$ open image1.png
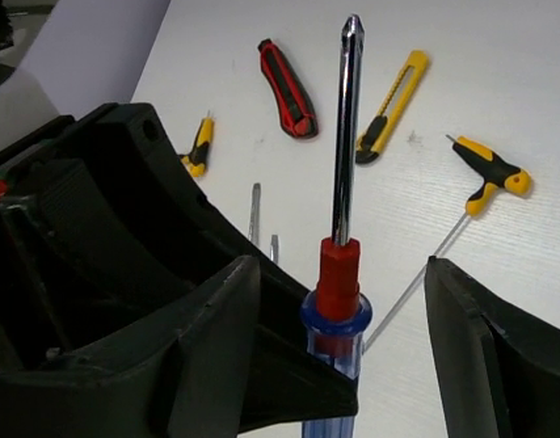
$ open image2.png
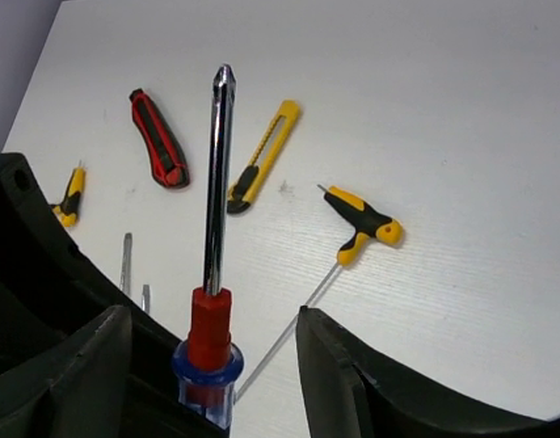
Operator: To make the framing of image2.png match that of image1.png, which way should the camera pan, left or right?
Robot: Left.
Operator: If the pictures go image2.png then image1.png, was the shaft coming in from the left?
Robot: Yes.
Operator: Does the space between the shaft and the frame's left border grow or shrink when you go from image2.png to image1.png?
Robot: Grow.
